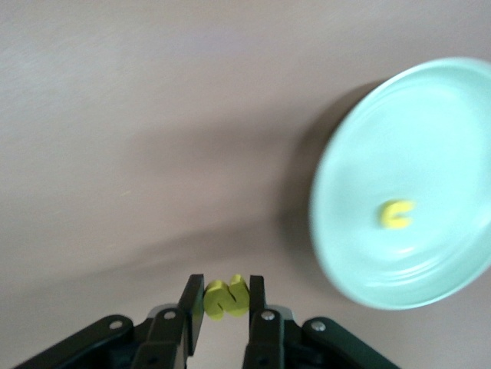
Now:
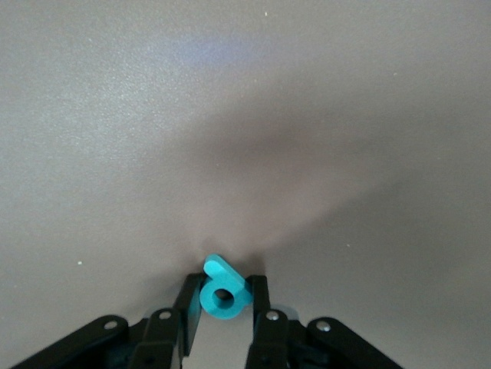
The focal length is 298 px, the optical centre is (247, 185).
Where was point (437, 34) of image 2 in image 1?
[215, 268]
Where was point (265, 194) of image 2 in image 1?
hidden
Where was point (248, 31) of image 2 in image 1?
[99, 251]
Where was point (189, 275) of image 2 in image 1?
on the gripper
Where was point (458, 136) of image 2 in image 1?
[221, 319]
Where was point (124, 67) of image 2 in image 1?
[9, 259]
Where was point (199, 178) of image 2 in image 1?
[52, 327]
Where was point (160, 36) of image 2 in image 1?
[39, 246]
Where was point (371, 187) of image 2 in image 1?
hidden
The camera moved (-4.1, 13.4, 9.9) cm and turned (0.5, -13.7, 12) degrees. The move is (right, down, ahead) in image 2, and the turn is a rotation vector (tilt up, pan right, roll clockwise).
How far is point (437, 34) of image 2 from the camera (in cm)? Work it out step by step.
Match in image 1: (215, 268)
Lens distortion: small
With the camera's turn undone = (215, 268) rotated by (-0.5, 13.7, -12) degrees = (305, 269)
Shift in y = 269 - 34 = 235 px
Pixels from centre = 269 - 185 = 84 px
Depth = (focal length * move down - pixels from centre * move ahead) / shift = (298 * 13.4 - 84 * 9.9) / 235 = (3993.2 - 831.6) / 235 = 3161.6 / 235 = 13.5 cm
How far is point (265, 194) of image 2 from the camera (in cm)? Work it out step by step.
Match in image 1: hidden, so can't triangulate
Depth ≈ 14.7 cm
